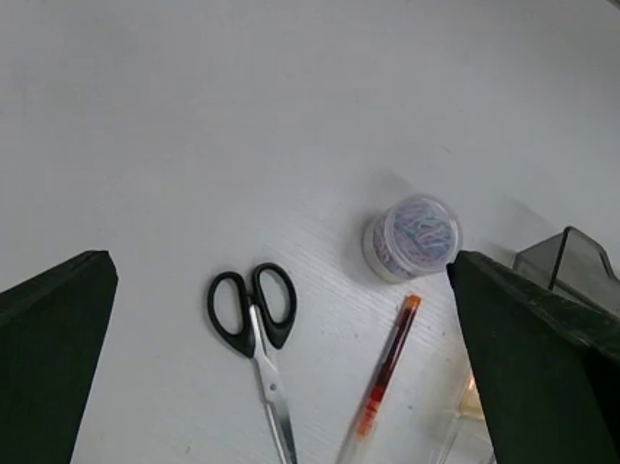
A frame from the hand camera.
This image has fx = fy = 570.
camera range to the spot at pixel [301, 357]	16.3 inches
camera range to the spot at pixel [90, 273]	5.3 inches
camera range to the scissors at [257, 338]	16.0 inches
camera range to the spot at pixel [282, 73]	18.2 inches
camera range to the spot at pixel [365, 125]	18.7 inches
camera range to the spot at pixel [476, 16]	21.1 inches
